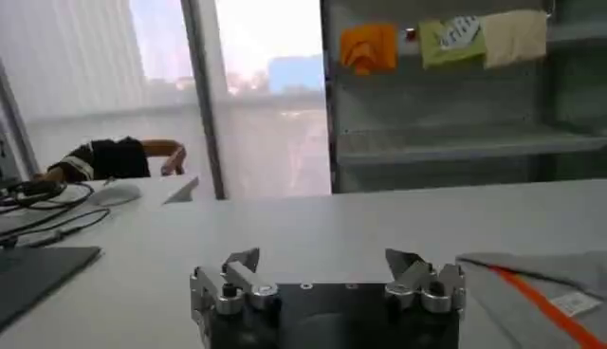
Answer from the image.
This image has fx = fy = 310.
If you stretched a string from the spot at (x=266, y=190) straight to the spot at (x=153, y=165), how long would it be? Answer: 0.67 meters
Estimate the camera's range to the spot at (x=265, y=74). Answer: 1.66 meters
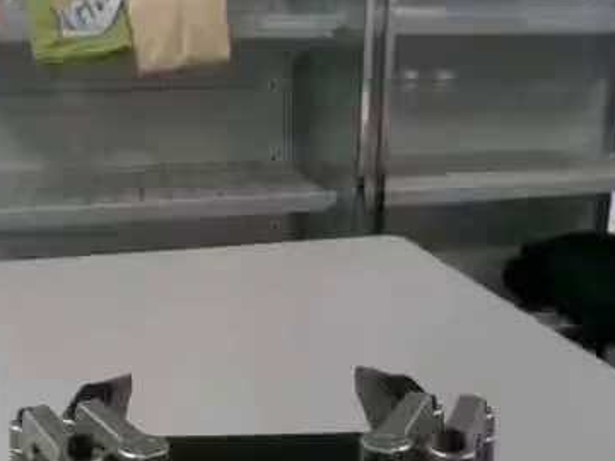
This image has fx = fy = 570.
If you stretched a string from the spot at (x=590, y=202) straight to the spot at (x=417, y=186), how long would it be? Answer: 0.83 meters
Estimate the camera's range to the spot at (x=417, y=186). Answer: 1.36 meters
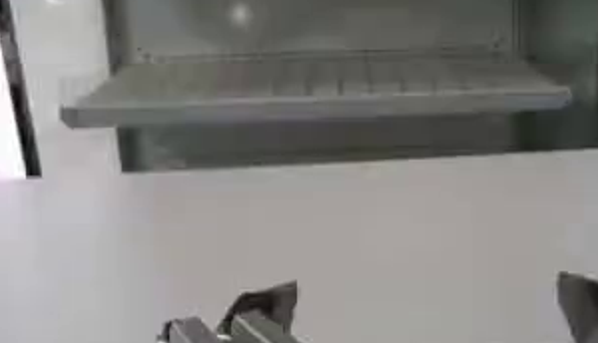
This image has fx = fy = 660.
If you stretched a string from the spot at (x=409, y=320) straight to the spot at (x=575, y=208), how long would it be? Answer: 0.21 meters
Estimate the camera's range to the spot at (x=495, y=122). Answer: 1.52 meters
